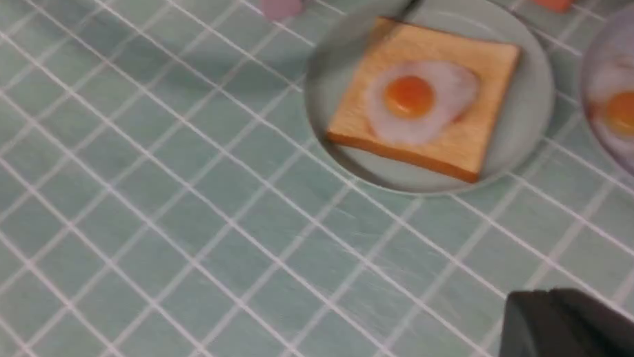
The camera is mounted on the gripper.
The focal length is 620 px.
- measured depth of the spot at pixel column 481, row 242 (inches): 18
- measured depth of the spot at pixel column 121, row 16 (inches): 23
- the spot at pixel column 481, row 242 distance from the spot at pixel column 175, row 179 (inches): 10
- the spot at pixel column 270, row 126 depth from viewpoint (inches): 20
